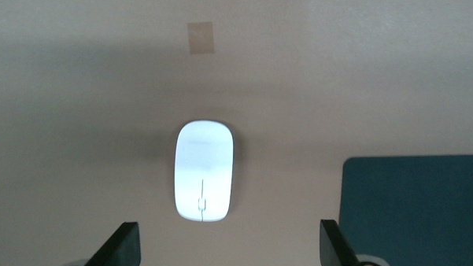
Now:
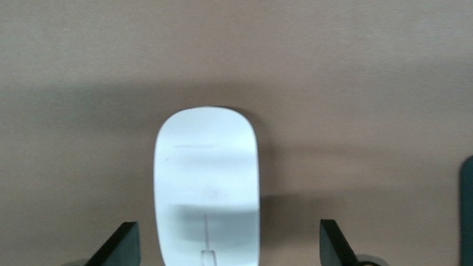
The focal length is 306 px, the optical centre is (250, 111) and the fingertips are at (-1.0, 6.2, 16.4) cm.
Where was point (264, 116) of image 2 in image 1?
[239, 127]
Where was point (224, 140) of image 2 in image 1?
[216, 140]
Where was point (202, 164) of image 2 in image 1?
[203, 152]
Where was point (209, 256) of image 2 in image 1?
[202, 202]
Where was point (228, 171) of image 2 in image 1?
[217, 156]
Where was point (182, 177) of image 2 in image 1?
[191, 158]
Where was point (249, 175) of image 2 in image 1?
[228, 161]
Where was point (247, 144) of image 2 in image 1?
[228, 144]
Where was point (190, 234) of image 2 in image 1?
[193, 188]
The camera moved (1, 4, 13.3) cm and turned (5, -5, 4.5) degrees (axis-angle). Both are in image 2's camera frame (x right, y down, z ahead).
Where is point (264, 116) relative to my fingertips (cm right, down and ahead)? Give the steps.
In image 1: (239, 127)
Lens distortion: small
Without the rotation = (239, 127) rotated by (-5, 5, -4.5) degrees = (268, 154)
Parallax in y = 154 − 116 = 38 px
Pixels from centre = 154 − 111 = 43 px
Depth = (focal length × move down − pixels from centre × move ahead) ÷ parallax = (306 × 4 − 43 × 13.3) ÷ 38 = (1224 − 571.9) ÷ 38 = 652.1 ÷ 38 = 17.2 cm
Right of the camera = (x − centre x) × depth ÷ focal length = (264 − 250) × 17.2 ÷ 306 = 0.8 cm
Down from the camera = (y − centre y) × depth ÷ focal length = (116 − 111) × 17.2 ÷ 306 = 0.3 cm
Offset = (right, down, depth) − fingertips = (0.8, 0.3, 17.2) − (-1.0, 6.2, 16.4) = (1.8, -5.9, 0.8) cm
Is that point where the fingertips would close? no
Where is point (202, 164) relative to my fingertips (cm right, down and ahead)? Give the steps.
In image 1: (203, 152)
Lens distortion: small
Without the rotation = (203, 152) rotated by (-5, 5, -4.5) degrees = (234, 182)
Parallax in x = 234 − 202 = 32 px
Pixels from centre = 234 − 250 = -16 px
Depth = (focal length × move right − pixels from centre × move ahead) ÷ parallax = (306 × 1 − (-16) × 13.3) ÷ 32 = (306 − (-212.8)) ÷ 32 = 518.8 ÷ 32 = 16.2 cm
Right of the camera = (x − centre x) × depth ÷ focal length = (202 − 250) × 16.2 ÷ 306 = -2.5 cm
Down from the camera = (y − centre y) × depth ÷ focal length = (164 − 111) × 16.2 ÷ 306 = 2.8 cm
Offset = (right, down, depth) − fingertips = (-2.5, 2.8, 16.2) − (-1.0, 6.2, 16.4) = (-1.5, -3.4, -0.2) cm
Is that point where the fingertips would close? no
